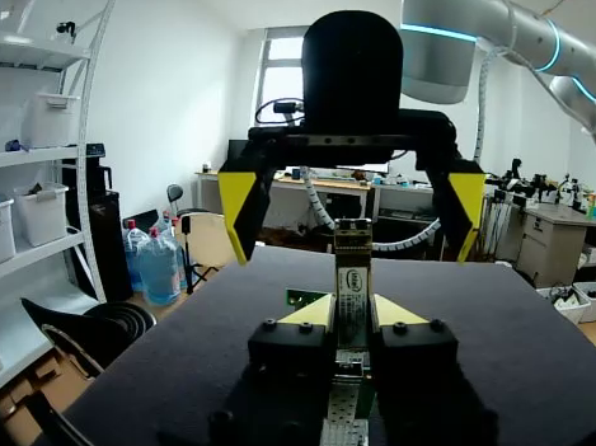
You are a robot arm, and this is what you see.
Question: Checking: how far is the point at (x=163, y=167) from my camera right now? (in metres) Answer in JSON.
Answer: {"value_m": 2.288}

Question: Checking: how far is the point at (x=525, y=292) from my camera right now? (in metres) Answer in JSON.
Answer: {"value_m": 0.401}

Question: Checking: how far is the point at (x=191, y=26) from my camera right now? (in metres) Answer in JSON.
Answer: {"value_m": 2.005}

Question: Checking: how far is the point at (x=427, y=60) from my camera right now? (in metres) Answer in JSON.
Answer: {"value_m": 0.229}

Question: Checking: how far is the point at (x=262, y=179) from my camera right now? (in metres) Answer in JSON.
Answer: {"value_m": 0.131}

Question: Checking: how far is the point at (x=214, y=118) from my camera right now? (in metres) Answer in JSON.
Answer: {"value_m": 2.854}

